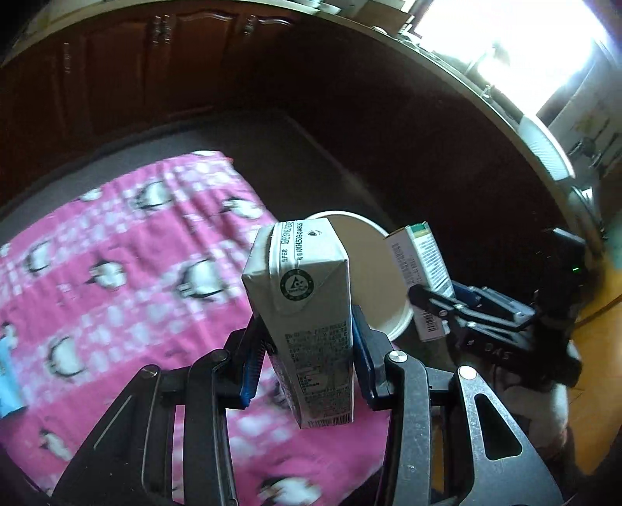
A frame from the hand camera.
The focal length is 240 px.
| farther from camera (the pink penguin tablecloth located at column 128, row 273 vs the surface at column 175, row 193) | The surface at column 175, row 193 |
| front-most of the surface at column 300, row 353, the surface at column 151, row 169 | The surface at column 300, row 353 |
| the surface at column 362, row 414 compared to the milk carton located at column 307, row 311, nearer | The milk carton located at column 307, row 311 |
| distance camera to the surface at column 283, row 73 | 45.1 inches |
